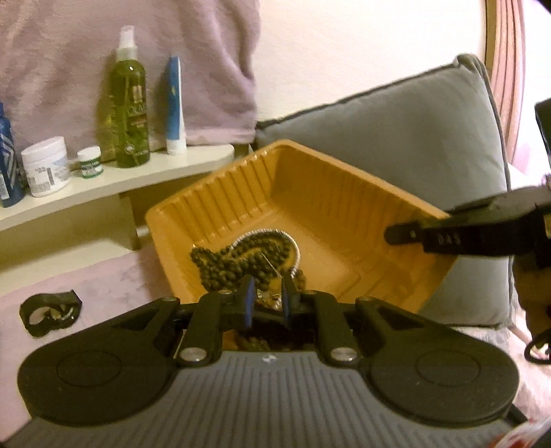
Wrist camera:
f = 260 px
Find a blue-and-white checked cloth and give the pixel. I can't spot any blue-and-white checked cloth.
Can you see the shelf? yep
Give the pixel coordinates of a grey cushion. column 413, row 138
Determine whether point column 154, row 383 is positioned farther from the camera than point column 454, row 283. nope
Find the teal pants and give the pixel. No teal pants in view, so I can't say.
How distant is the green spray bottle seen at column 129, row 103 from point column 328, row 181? 24.6 cm or so.
